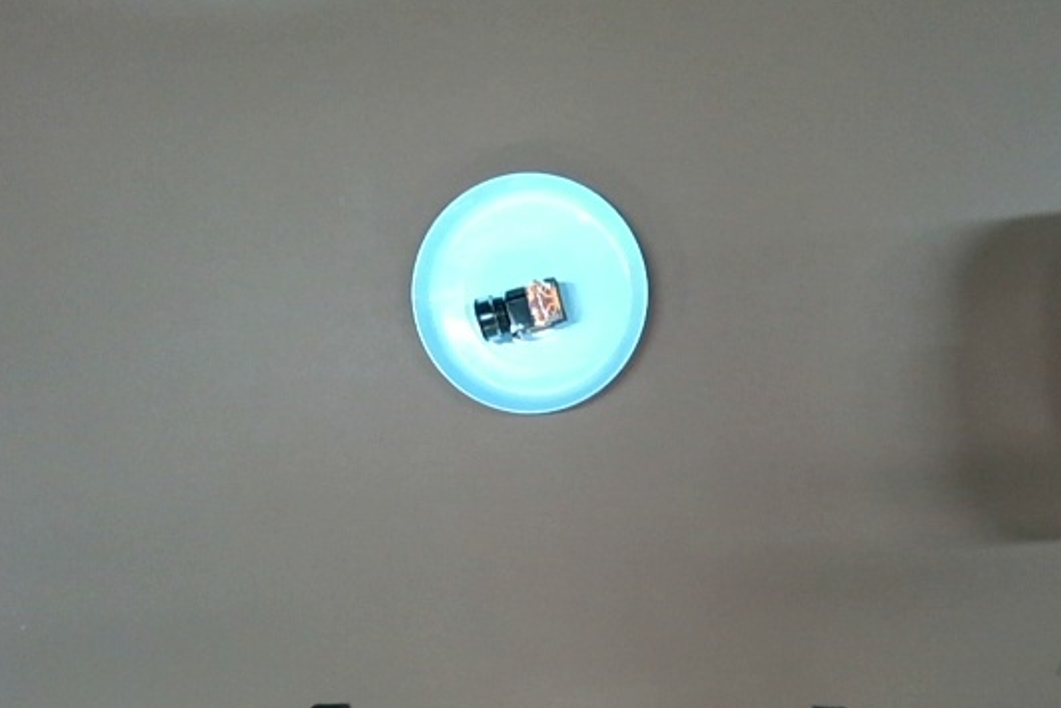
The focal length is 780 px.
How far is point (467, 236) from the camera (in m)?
0.610
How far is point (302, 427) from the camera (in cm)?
64.0
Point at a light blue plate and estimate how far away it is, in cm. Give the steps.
Location: (525, 228)
Opposite edges: (529, 174), (529, 411)
Apparent size = 411 - 174 = 237 px
Actual size ~ 18.4 cm
Depth = focal length * actual size / apparent size = 780 * 18.4 / 237 = 60.6 cm
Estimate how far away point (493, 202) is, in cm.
60.5
